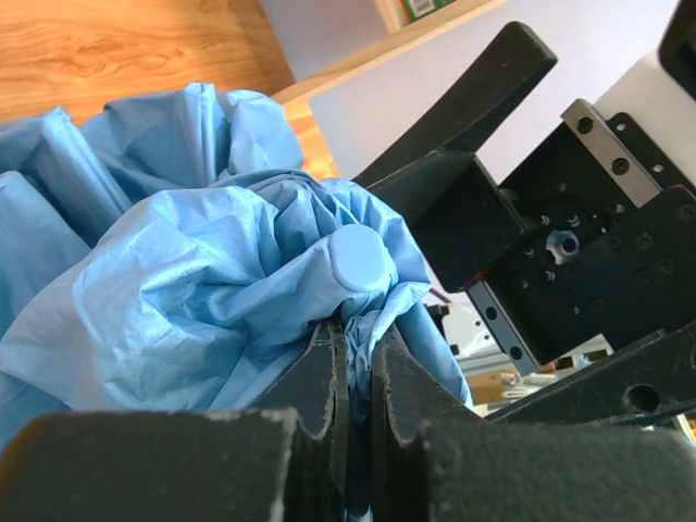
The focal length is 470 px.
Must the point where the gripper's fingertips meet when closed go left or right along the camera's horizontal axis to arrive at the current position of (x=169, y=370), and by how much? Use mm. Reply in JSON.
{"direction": "left", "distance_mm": 50}

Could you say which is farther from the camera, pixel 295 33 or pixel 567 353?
pixel 295 33

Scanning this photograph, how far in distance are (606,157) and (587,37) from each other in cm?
61.3

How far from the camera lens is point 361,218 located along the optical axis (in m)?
0.143

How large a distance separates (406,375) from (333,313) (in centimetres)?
3.8

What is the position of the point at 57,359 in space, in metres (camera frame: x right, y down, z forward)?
(-0.074, 0.025, 0.121)

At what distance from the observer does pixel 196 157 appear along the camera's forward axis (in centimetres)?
17.4

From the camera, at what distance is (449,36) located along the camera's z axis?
2.295 ft

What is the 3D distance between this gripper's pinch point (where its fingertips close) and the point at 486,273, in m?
0.074

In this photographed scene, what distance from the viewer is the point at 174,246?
0.402 feet

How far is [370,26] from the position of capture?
0.704 metres

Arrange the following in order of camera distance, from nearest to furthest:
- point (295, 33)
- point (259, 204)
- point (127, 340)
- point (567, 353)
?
point (127, 340)
point (259, 204)
point (567, 353)
point (295, 33)

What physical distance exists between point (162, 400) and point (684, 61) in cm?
18.4

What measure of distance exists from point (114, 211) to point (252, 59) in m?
0.541

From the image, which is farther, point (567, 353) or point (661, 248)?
point (567, 353)

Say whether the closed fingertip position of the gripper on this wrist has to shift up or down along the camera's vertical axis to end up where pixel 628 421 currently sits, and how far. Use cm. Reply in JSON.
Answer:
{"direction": "down", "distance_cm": 2.9}

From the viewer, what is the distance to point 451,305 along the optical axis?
540 mm

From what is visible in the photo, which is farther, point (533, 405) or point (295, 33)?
point (295, 33)

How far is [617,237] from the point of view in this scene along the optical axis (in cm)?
15.7

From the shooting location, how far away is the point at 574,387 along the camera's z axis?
139 millimetres

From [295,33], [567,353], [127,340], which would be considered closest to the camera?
[127,340]

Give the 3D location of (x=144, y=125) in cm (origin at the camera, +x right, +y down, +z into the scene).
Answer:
(-7.8, -5.2, 18.3)

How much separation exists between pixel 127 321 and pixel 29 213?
0.287ft

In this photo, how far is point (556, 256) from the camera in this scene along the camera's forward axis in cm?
18.0

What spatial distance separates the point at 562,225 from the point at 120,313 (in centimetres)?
15.4

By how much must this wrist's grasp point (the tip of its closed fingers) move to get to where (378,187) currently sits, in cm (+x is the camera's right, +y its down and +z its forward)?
(0.7, -4.6, 2.2)

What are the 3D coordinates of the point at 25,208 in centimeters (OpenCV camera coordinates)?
(-11.4, -1.9, 16.9)
